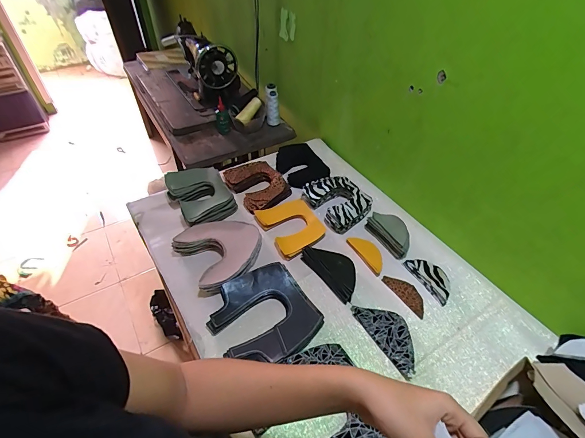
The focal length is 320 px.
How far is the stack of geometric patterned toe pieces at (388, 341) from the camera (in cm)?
60.7
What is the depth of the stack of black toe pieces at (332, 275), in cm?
70.0
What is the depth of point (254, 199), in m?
0.86
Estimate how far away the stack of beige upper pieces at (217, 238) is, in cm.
71.3
